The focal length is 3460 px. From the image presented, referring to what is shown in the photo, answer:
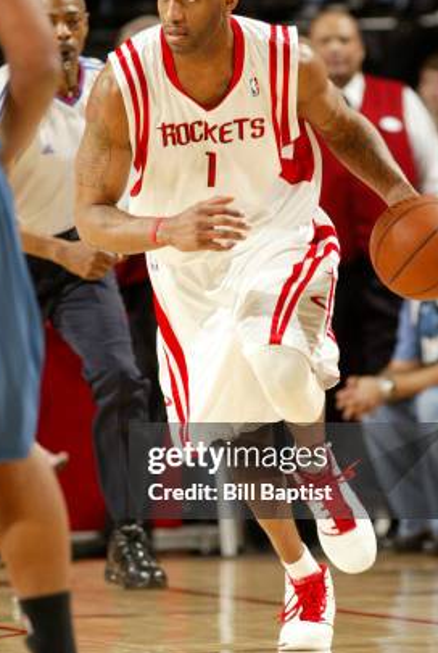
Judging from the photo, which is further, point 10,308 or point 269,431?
point 269,431

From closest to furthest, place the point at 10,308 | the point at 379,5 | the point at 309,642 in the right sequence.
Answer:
the point at 10,308, the point at 309,642, the point at 379,5

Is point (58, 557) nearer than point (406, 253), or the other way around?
point (58, 557)

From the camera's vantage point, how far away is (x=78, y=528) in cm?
1703

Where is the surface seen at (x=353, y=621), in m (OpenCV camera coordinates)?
(0.44, 0.96, 11.27)

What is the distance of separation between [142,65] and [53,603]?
3866 millimetres

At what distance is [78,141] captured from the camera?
44.0ft

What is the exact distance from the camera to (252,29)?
33.6 ft

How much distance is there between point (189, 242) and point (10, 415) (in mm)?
2525

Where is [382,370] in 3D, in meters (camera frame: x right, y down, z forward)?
(0.81, 0.21, 17.13)

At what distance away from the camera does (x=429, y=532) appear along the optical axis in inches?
654

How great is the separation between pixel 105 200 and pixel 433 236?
1.29 metres

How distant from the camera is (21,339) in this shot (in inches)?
247

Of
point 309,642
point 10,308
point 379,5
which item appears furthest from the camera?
point 379,5

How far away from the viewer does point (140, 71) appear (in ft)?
33.0

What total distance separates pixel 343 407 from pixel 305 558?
608cm

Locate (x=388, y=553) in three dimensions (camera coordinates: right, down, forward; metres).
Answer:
(0.81, 1.09, 16.59)

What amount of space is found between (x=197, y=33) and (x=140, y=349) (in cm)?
588

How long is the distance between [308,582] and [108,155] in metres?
1.34

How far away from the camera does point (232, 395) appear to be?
1015 centimetres

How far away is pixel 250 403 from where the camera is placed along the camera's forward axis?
1016cm

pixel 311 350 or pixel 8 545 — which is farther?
pixel 311 350

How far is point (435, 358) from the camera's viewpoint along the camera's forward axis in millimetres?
16194
